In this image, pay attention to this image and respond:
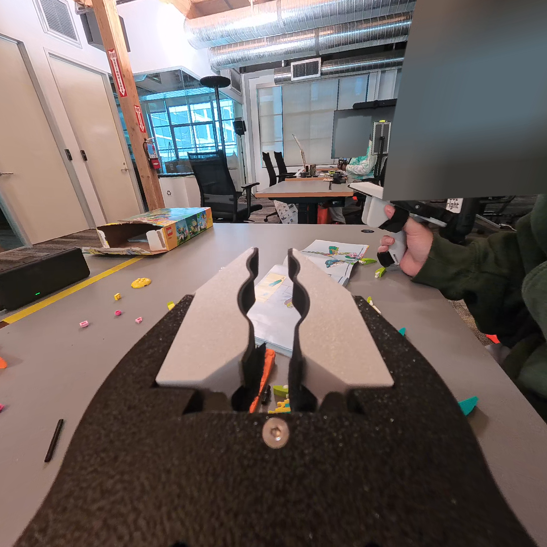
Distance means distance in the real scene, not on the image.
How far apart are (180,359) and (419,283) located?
397mm

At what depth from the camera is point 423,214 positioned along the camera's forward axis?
0.330 meters

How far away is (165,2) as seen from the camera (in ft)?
11.588

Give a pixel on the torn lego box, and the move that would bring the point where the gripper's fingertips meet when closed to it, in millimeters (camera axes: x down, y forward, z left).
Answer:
(165, 229), offset (-89, 390, 254)

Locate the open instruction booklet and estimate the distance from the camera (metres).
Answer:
(275, 313), 0.303 metres

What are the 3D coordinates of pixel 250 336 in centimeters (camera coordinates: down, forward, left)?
(2.1, 7.7, 0.8)

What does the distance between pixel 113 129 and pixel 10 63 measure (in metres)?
1.373

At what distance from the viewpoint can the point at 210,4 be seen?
4.032 metres

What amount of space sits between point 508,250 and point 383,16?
563.3 cm

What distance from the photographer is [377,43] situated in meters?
4.076

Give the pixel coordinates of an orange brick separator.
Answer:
[264, 376]

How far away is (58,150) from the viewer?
3371mm

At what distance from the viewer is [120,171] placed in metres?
4.350

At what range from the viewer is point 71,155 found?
347.7 centimetres

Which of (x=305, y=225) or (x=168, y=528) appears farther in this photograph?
(x=305, y=225)

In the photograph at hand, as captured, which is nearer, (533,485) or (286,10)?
(533,485)

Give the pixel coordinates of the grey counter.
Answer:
(74, 370)

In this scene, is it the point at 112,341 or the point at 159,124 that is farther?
the point at 159,124

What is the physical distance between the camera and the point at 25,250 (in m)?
2.969

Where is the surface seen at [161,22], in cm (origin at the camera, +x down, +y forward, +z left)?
(-399.1, 364.7, 177.2)

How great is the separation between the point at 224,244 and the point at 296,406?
1.542 feet
